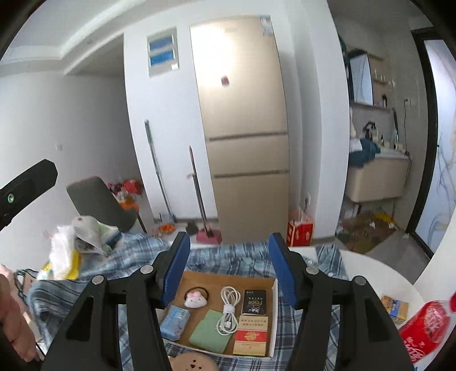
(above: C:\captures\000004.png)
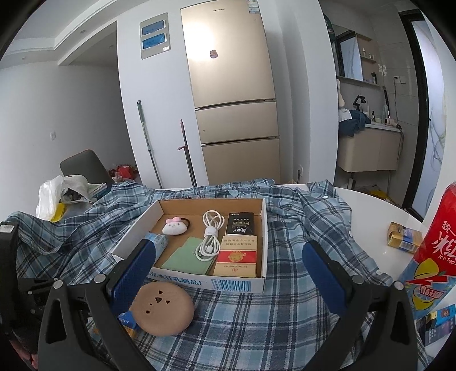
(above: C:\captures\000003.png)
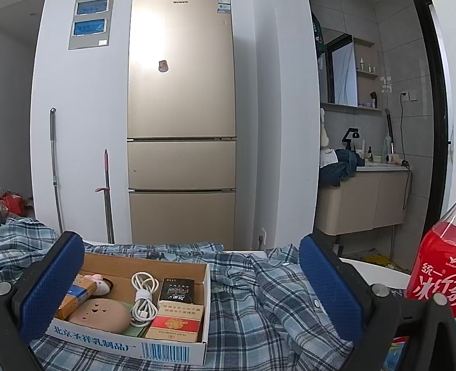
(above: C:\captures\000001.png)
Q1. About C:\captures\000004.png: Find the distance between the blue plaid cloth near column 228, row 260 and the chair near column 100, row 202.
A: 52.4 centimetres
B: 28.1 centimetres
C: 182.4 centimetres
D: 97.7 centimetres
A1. D

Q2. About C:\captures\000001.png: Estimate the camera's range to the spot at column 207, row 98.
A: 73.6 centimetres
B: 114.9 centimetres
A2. B

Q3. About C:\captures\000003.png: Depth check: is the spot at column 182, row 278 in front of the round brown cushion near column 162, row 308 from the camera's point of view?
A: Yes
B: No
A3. B

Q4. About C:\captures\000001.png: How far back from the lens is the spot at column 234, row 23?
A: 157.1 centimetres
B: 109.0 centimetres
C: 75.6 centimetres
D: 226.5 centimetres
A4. A

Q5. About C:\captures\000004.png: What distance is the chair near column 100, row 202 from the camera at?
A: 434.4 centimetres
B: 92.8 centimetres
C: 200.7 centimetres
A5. B

